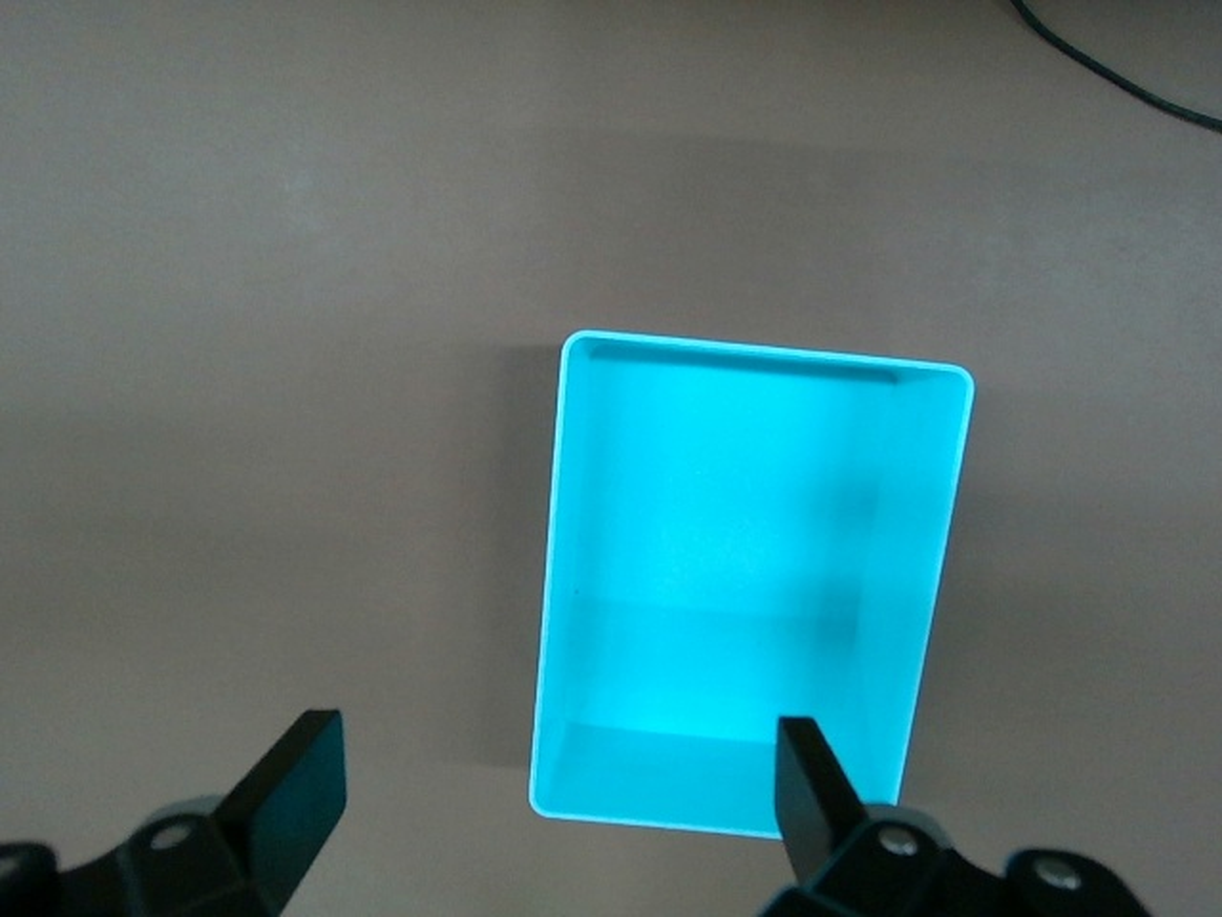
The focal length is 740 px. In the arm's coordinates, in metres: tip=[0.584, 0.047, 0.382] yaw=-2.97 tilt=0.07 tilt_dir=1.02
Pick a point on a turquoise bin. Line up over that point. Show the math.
Turquoise bin: at (753, 497)
Where the gripper would land: (618, 457)
Offset right in the picture ≈ 0.097 m
Offset up in the picture ≈ -0.030 m
Picture right, in the arm's axes = (cos(yaw), sin(yaw)) = (cos(-2.97), sin(-2.97)) = (-0.985, -0.171)
Picture up, in the arm's axes = (-sin(yaw), cos(yaw)) = (0.171, -0.985)
Move = offset right × picture right + offset up × picture up = 0.097 × (-0.985, -0.171) + (-0.030) × (0.171, -0.985) = (-0.101, 0.013) m
New position = tip + move = (0.584, 0.047) + (-0.101, 0.013) = (0.483, 0.060) m
Distance to move = √((-0.101)² + 0.013²) = 0.102 m
Lined up already (within 0.02 m)? 0.102 ≥ 0.02, so no
